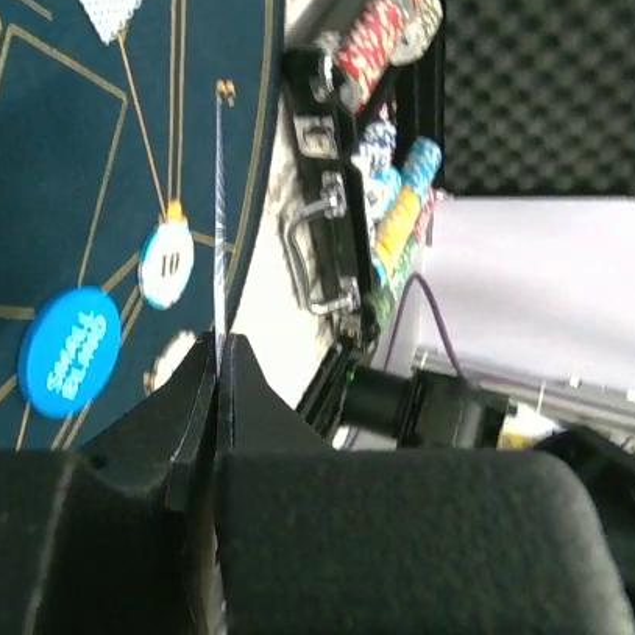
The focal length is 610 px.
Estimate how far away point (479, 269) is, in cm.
80.4
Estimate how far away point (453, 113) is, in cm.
57.8
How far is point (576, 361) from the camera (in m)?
0.816
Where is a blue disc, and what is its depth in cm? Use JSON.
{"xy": [70, 345], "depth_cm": 23.2}
